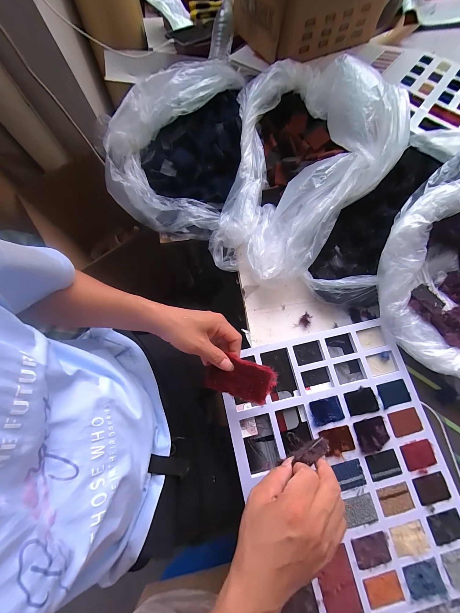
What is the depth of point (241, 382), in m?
0.354
